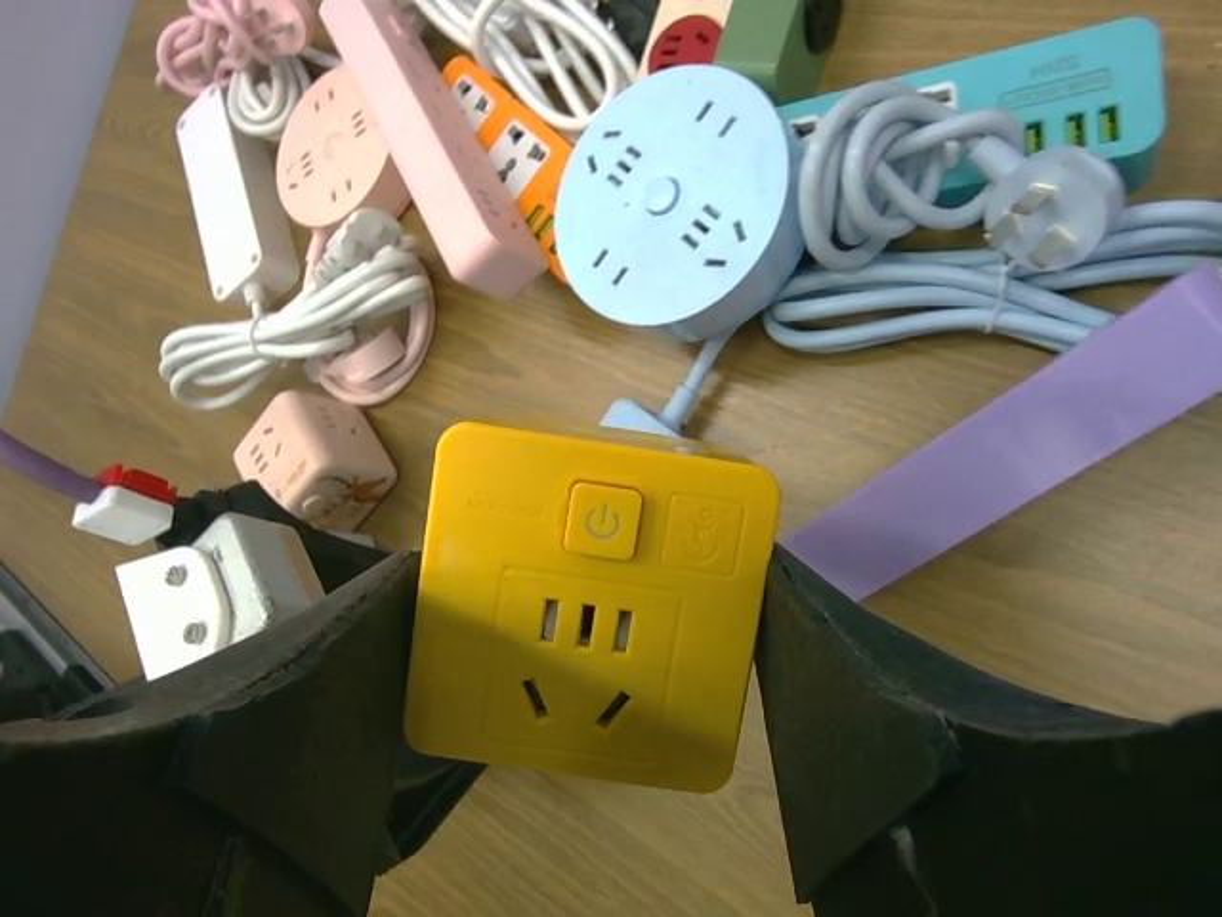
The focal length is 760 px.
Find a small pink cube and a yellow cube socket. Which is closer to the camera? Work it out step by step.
Small pink cube: at (312, 447), depth ≈ 38.0 cm
Yellow cube socket: at (596, 562), depth ≈ 12.6 cm
Compare the depths: 12.6 < 38.0
Closer to the camera: yellow cube socket
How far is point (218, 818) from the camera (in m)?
0.07
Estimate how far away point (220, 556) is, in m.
0.21
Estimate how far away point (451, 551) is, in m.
0.13
